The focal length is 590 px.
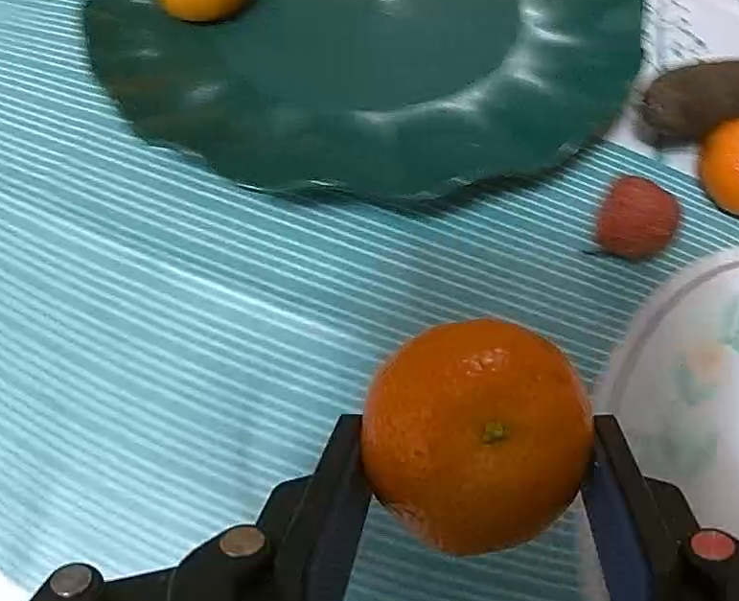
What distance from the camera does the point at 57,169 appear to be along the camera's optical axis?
200mm

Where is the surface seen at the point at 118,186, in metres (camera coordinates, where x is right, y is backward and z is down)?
(-0.093, -0.199, -0.040)

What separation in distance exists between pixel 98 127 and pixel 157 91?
0.117 ft

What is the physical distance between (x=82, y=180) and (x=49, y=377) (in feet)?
0.239

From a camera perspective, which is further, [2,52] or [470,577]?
[2,52]

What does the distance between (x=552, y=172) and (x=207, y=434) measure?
0.152 m

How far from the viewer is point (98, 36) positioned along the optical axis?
0.195 metres

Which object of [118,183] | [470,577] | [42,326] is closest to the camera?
[470,577]

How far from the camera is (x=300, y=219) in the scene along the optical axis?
19.7 centimetres

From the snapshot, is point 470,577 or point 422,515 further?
point 470,577

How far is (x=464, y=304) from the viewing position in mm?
188

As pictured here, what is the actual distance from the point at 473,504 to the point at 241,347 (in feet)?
0.344

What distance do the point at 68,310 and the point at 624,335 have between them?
18.9 centimetres

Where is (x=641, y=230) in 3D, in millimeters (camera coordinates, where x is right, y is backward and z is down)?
(88, -177, -23)

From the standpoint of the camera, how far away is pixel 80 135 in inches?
8.10

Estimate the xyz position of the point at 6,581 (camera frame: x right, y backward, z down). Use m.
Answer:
(-0.121, -0.148, 0.089)

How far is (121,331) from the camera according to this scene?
18.0cm

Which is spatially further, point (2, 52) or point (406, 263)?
point (2, 52)

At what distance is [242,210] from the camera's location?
19.7cm

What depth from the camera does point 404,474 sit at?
9.8cm

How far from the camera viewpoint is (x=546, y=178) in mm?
208

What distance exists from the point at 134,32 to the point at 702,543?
0.800ft

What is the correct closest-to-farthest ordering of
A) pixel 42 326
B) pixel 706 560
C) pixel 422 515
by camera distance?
pixel 706 560 → pixel 422 515 → pixel 42 326
